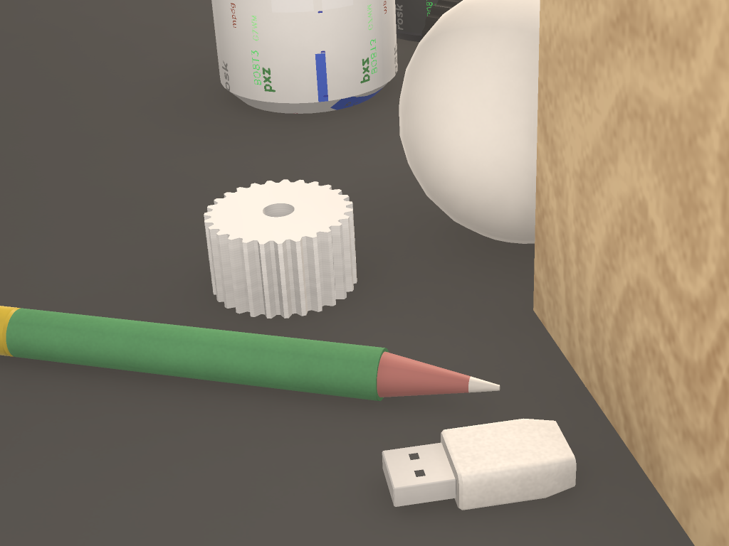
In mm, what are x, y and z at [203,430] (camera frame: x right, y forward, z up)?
(-34, 254, -33)

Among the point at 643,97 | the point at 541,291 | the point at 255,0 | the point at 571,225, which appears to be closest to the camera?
the point at 643,97

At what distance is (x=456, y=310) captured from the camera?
29.2 cm

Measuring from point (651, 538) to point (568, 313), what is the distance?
0.062 m

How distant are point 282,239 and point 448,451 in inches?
3.02

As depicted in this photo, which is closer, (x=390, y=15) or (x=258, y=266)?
(x=258, y=266)

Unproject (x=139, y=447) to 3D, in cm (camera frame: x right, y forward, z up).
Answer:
(-4.6, 25.0, -3.6)

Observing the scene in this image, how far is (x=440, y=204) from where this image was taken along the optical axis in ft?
1.008

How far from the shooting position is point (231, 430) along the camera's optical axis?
25.3cm

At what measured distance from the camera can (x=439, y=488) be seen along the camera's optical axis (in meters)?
0.225

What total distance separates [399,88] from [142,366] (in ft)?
0.634

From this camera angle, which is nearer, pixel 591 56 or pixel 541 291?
pixel 591 56

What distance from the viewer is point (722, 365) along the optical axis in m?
0.195

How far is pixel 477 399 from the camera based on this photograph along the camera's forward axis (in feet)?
0.850

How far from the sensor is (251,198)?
1.003 ft

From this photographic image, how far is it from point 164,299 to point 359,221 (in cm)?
6.3

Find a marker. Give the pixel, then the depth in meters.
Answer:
(225, 356), 0.262 meters

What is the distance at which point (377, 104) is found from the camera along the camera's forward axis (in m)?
0.418
